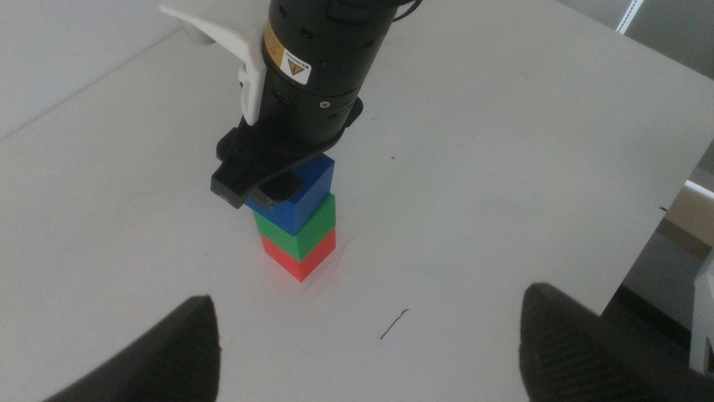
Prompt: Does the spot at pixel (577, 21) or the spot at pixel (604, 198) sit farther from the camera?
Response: spot at pixel (577, 21)

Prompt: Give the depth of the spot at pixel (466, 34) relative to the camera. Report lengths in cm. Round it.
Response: 69

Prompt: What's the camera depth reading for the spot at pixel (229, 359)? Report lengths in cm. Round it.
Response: 46

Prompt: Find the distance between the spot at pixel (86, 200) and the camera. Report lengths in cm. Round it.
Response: 56

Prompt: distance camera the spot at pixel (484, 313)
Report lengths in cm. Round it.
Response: 48

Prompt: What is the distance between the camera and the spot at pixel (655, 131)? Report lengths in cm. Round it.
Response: 59

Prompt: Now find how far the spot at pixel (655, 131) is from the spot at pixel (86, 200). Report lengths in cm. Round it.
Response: 65

